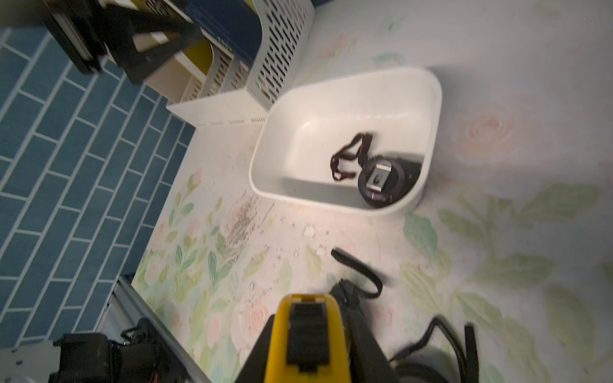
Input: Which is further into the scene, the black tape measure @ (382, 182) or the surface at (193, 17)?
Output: surface at (193, 17)
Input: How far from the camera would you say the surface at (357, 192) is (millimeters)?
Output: 295
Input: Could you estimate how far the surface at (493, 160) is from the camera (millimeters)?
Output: 228
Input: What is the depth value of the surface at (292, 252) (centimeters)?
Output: 32.4
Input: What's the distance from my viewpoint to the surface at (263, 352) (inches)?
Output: 2.6
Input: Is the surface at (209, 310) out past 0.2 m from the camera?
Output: Yes.
